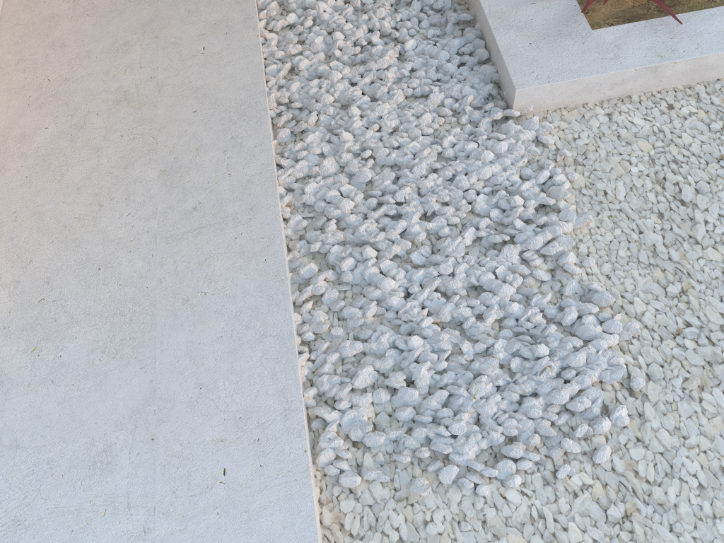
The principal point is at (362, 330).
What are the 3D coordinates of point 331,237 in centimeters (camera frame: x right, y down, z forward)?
(-10, -29, 195)

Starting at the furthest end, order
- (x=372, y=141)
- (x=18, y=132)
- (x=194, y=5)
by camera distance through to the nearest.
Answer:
1. (x=194, y=5)
2. (x=18, y=132)
3. (x=372, y=141)

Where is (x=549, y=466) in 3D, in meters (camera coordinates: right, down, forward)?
(0.47, 0.34, 1.58)

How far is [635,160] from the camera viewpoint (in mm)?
2018

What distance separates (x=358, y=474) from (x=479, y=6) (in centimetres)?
179

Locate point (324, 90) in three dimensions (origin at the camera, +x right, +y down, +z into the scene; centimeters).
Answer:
(-14, -87, 226)

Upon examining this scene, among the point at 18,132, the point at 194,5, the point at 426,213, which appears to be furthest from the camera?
the point at 194,5

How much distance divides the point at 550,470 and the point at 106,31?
236 centimetres

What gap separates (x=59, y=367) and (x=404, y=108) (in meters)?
1.42

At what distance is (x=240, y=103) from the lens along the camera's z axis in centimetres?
224

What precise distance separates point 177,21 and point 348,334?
1591 mm

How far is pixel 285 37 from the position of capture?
8.05 feet

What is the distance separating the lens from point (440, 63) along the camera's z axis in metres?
2.27

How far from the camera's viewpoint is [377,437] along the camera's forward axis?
1.62m

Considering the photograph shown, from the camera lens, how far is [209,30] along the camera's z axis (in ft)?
8.06

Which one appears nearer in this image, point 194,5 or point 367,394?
point 367,394

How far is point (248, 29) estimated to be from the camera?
2439 millimetres

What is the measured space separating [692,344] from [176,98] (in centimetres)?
190

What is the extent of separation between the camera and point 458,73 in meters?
2.25

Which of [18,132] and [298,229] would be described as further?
[18,132]

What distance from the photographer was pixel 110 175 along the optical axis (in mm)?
2129

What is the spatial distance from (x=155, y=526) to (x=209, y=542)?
0.48 ft

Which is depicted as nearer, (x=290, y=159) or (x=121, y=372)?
(x=121, y=372)
